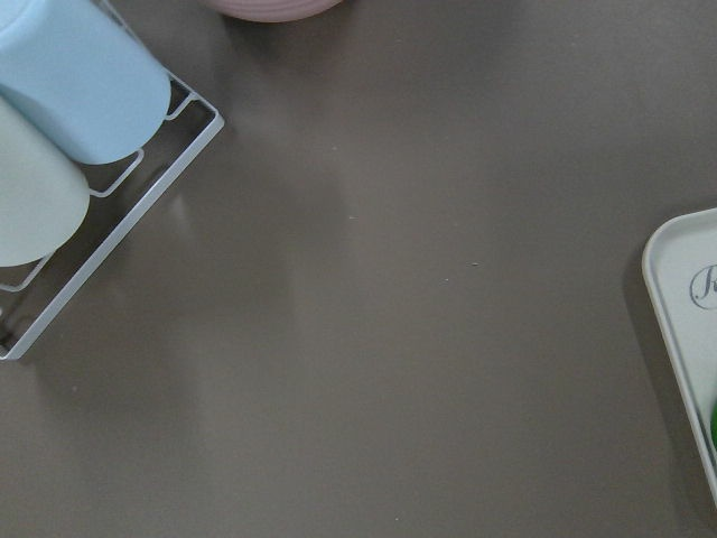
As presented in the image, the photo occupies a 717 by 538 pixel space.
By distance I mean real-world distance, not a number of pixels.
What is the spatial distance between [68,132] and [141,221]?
0.113 meters

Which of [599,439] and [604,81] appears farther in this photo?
[604,81]

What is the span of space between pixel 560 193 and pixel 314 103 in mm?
185

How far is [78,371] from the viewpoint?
0.356 m

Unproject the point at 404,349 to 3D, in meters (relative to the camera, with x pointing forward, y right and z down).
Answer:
(0.347, 0.031, 0.051)

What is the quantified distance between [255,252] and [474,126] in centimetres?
17.8

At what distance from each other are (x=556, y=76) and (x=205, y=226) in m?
0.271

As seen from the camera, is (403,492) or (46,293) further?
(46,293)

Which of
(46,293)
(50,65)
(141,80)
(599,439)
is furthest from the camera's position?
(46,293)

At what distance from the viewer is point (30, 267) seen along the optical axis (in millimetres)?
366

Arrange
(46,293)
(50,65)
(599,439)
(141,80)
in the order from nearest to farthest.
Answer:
1. (50,65)
2. (141,80)
3. (599,439)
4. (46,293)

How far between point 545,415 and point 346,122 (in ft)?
0.789

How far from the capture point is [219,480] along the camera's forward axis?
34.0cm

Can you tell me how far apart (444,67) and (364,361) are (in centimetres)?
21.7

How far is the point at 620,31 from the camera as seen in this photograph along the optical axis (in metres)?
0.374

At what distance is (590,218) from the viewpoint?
0.355 metres

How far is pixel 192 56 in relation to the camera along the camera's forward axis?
1.273 ft

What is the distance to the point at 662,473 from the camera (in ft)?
1.072

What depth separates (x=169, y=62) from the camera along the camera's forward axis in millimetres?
388

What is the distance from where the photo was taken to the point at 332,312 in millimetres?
354

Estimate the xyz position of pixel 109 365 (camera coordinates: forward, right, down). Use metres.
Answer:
(0.356, -0.171, 0.064)

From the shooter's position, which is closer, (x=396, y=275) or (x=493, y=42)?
(x=396, y=275)

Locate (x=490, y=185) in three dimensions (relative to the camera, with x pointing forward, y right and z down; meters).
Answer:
(0.362, 0.091, -0.060)
